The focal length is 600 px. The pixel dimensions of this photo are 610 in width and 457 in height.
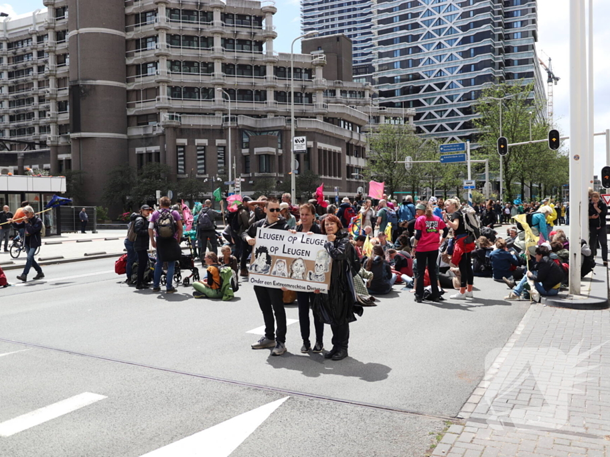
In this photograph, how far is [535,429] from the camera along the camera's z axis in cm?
467

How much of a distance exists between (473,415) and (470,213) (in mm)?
6079

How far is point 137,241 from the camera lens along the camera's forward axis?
12055mm

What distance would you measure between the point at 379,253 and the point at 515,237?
557cm

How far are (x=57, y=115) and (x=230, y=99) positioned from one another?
2495 centimetres

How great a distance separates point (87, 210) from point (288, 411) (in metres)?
47.7

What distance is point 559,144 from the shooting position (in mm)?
14737

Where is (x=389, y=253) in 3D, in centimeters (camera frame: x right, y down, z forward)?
(189, 57, 1340)

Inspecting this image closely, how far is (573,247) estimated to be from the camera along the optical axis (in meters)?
10.7

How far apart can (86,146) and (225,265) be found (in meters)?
59.2

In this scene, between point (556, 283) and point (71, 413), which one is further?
point (556, 283)

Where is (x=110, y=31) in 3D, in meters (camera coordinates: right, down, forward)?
(-21.34, -21.63, 64.91)

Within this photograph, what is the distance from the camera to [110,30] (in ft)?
213

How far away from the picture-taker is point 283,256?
697cm

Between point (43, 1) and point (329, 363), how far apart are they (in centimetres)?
7733

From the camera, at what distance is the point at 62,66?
73.0 metres

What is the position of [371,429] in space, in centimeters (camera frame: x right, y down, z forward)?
(53, 159, 472)

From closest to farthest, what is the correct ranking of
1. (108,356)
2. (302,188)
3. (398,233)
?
(108,356) < (398,233) < (302,188)

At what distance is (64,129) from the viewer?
74.1 m

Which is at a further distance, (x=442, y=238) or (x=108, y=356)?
(x=442, y=238)

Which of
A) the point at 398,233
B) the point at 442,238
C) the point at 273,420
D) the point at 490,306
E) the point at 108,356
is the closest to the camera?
the point at 273,420

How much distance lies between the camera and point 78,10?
64356mm

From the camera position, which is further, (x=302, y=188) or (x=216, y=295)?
(x=302, y=188)
